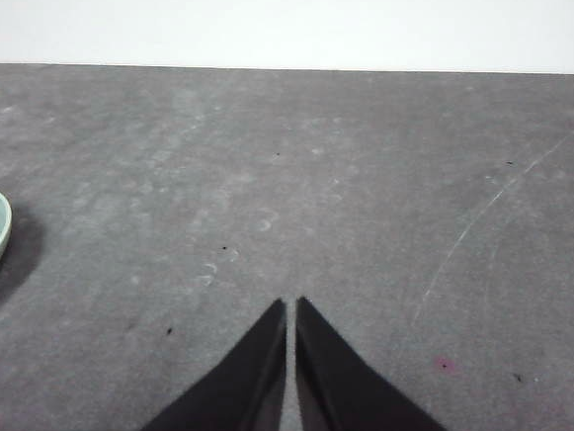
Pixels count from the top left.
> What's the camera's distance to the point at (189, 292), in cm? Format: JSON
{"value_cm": 29.9}
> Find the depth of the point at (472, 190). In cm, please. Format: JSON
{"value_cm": 40.0}
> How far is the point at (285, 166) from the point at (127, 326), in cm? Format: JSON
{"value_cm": 22.5}
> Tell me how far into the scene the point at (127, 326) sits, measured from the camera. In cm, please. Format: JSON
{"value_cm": 27.5}
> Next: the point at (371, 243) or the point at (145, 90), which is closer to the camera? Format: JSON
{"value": "point at (371, 243)"}
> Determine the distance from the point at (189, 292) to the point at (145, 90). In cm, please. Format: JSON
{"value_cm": 42.4}
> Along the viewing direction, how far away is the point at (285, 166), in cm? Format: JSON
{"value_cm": 44.2}
